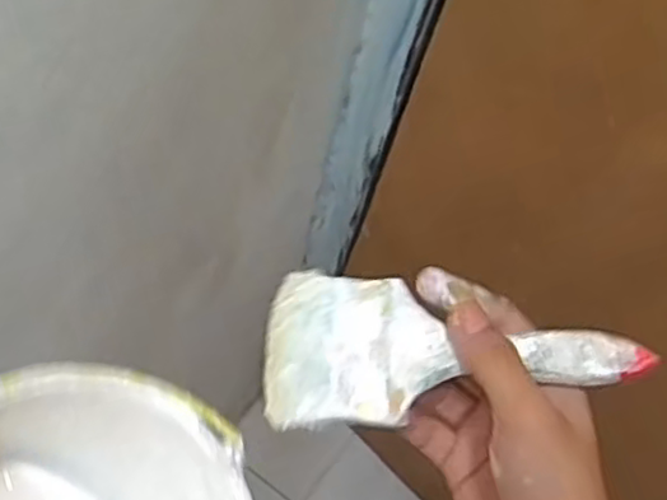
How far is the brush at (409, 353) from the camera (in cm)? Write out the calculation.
Edge pixels: (264, 358), (658, 358)
True size parallel to the image plane ≈ 18.2 cm
Apparent size = 658 − 264 = 394 px
Focal length ≈ 860 px
Distance from the camera = focal length × true size ÷ apparent size = 860 × 18.2 ÷ 394 = 39.7 cm
